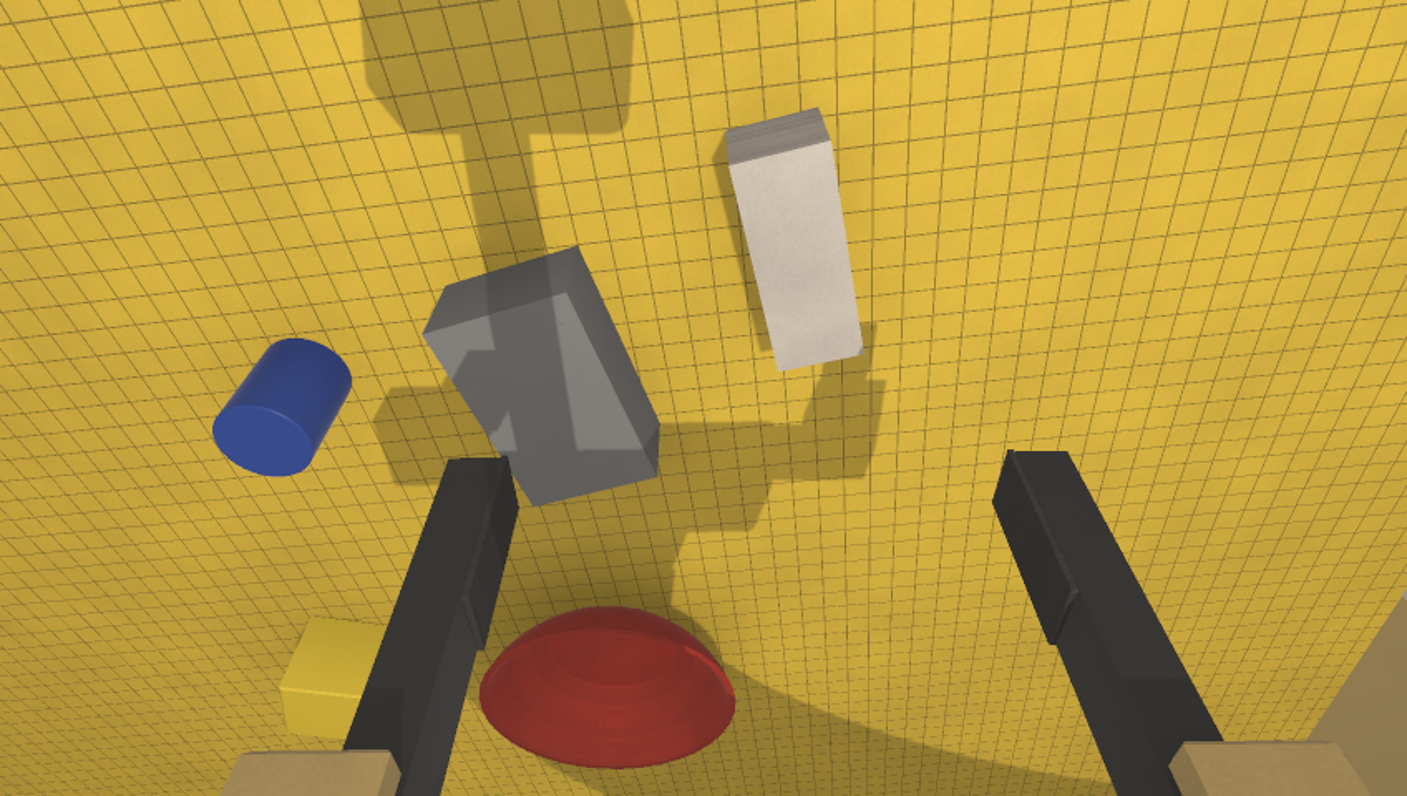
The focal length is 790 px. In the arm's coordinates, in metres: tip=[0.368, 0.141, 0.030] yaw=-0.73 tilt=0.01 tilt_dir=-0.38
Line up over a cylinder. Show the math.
Cylinder: pixel (282, 408)
Where the gripper would land: (733, 222)
Offset right in the picture ≈ -0.151 m
Offset up in the picture ≈ -0.046 m
Picture right, in the arm's axes = (cos(yaw), sin(yaw)) = (cos(-0.73), sin(-0.73)) = (0.745, -0.667)
Picture up, in the arm's axes = (-sin(yaw), cos(yaw)) = (0.667, 0.745)
Move = offset right · picture right + offset up · picture up = -0.151 · (0.745, -0.667) + (-0.046) · (0.667, 0.745) = (-0.143, 0.066) m
New position = tip + move = (0.368, 0.141) + (-0.143, 0.066) = (0.225, 0.207) m
Length of the move = √((-0.143)² + 0.066²) = 0.157 m
Lined up before moving (within 0.02 m)? 0.157 ≥ 0.02, so no
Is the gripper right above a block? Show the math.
Block: pixel (797, 237)
Where the gripper would land: (733, 222)
Offset right in the picture ≈ 0.018 m
Offset up in the picture ≈ 0.008 m
Picture right, in the arm's axes = (cos(yaw), sin(yaw)) = (cos(-0.73), sin(-0.73)) = (0.745, -0.667)
Picture up, in the arm's axes = (-sin(yaw), cos(yaw)) = (0.667, 0.745)
Move = offset right · picture right + offset up · picture up = 0.018 · (0.745, -0.667) + 0.008 · (0.667, 0.745) = (0.019, -0.006) m
New position = tip + move = (0.368, 0.141) + (0.019, -0.006) = (0.387, 0.135) m
Length of the move = √(0.019² + (-0.006)²) = 0.01992 m
Lined up (within 0.02 m)? 0.01992 < 0.02, so yes
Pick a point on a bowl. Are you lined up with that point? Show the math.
Bowl: pixel (608, 690)
Where the gripper would land: (733, 222)
Offset right in the picture ≈ -0.064 m
Offset up in the picture ≈ -0.268 m
Picture right, in the arm's axes = (cos(yaw), sin(yaw)) = (cos(-0.73), sin(-0.73)) = (0.745, -0.667)
Picture up, in the arm's axes = (-sin(yaw), cos(yaw)) = (0.667, 0.745)
Move = offset right · picture right + offset up · picture up = -0.064 · (0.745, -0.667) + (-0.268) · (0.667, 0.745) = (-0.226, -0.157) m
New position = tip + move = (0.368, 0.141) + (-0.226, -0.157) = (0.142, -0.016) m
Length of the move = √((-0.226)² + (-0.157)²) = 0.275 m
Lined up (within 0.02 m)? 0.275 ≥ 0.02, so no
